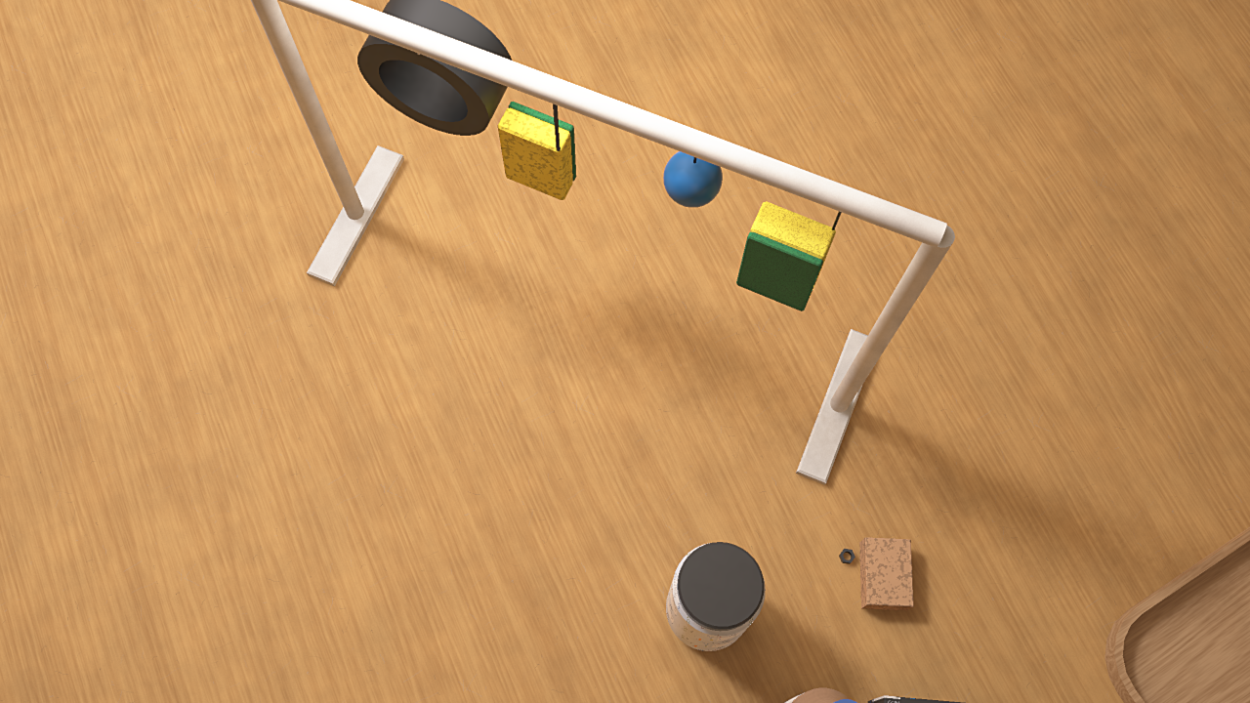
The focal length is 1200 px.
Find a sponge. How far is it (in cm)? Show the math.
Pixel: (784, 256)
Endpoints: (746, 241), (820, 270)
Span in the image = √((820 - 746)² + (270 - 241)²) = 79 px
Physical span ≈ 5.7 cm
Distance = focal length × physical span / span in the image = 1200 × 5.7 / 79 = 86.6 cm
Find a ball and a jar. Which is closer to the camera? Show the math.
Ball: at (691, 181), depth ≈ 86.9 cm
Jar: at (715, 596), depth ≈ 98.7 cm
Compare the depths: 86.9 < 98.7
Closer: ball
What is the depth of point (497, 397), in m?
1.193
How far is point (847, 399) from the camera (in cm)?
114.2
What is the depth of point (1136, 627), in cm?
112.3
